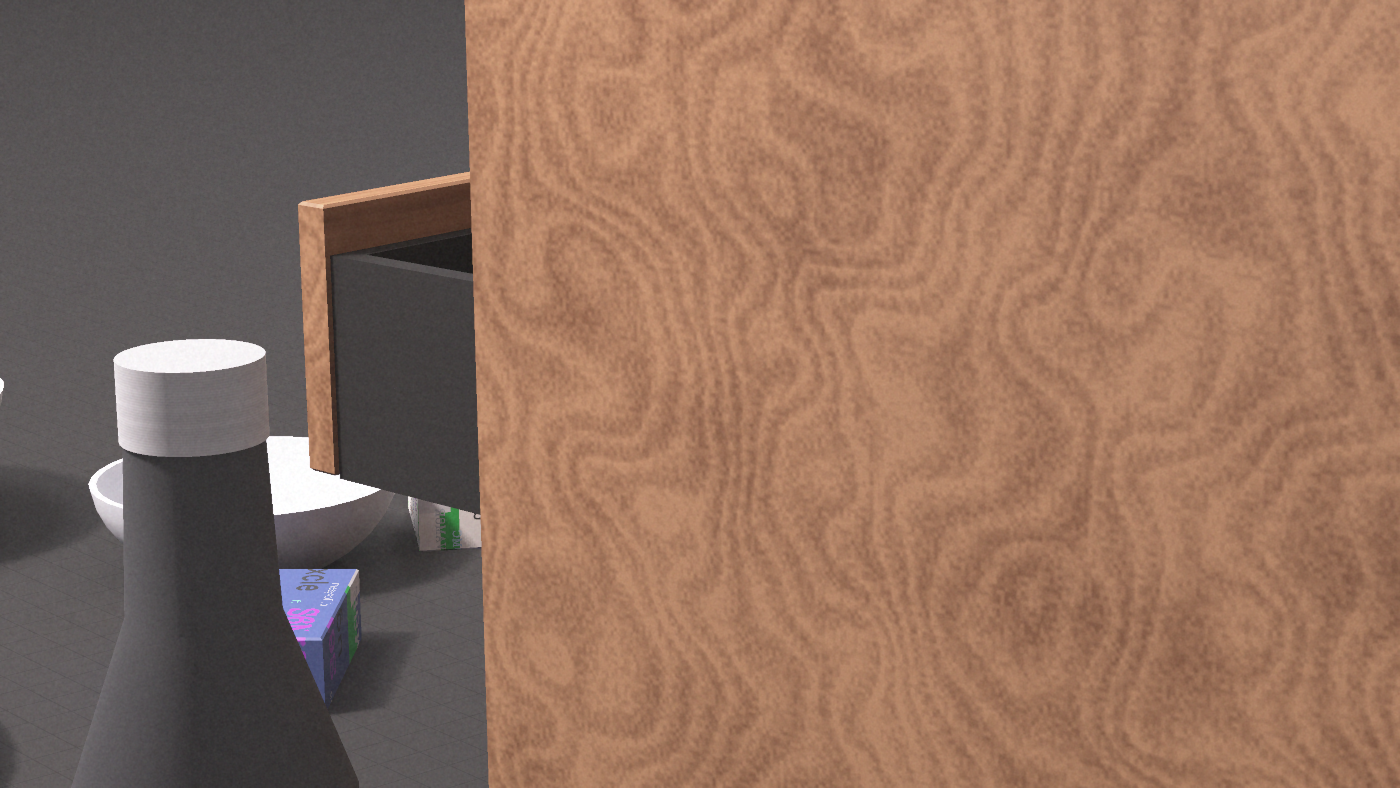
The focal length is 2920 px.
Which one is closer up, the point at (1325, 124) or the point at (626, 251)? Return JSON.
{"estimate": "point at (1325, 124)"}
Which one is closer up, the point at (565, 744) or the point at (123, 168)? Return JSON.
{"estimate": "point at (565, 744)"}
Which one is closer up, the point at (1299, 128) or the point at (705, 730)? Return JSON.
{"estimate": "point at (1299, 128)"}
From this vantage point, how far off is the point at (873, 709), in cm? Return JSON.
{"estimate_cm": 76}
